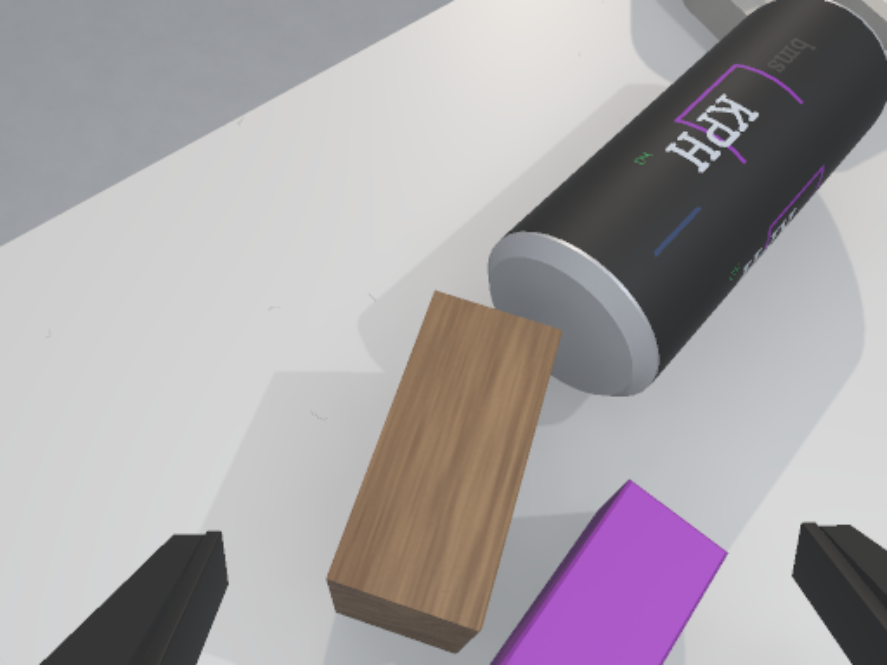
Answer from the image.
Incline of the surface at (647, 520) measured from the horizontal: 0°
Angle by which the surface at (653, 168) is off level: 13°
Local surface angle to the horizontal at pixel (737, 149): 12°
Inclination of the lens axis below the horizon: 62°
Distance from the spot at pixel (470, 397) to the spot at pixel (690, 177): 7.9 cm
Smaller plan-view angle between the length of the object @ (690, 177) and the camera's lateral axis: 48°
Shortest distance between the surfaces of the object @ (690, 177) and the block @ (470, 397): 1.0 cm
